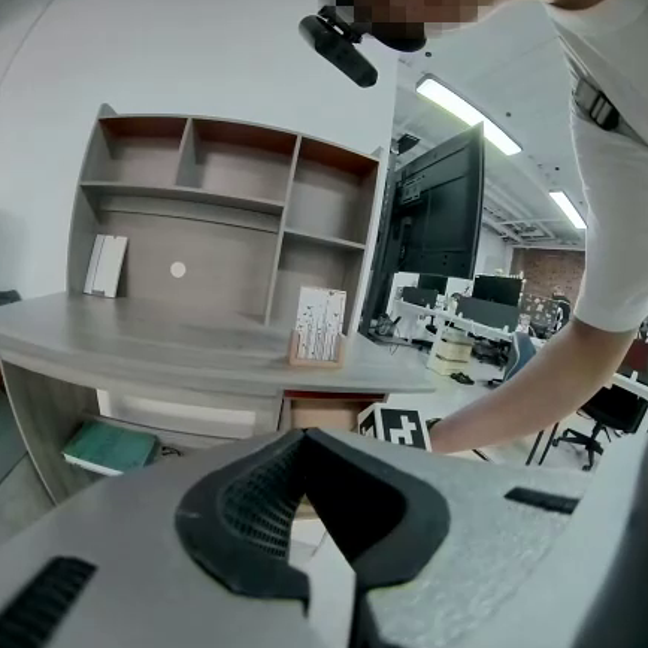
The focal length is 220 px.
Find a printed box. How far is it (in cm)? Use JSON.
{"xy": [318, 329], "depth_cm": 41.4}
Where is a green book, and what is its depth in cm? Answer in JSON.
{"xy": [112, 448], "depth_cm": 49.8}
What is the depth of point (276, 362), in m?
0.393
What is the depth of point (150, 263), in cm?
64.1
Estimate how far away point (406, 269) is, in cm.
111.8
